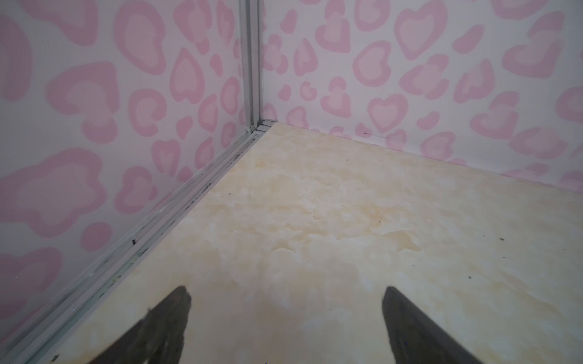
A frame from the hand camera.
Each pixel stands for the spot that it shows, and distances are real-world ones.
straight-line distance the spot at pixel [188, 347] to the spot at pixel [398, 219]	27.0 cm.
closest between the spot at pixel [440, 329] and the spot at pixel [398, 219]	The spot at pixel [440, 329].
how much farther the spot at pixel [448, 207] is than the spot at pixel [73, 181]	8.5 cm.
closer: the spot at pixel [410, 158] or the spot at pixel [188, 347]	The spot at pixel [188, 347].
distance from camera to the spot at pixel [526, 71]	31.6 cm.
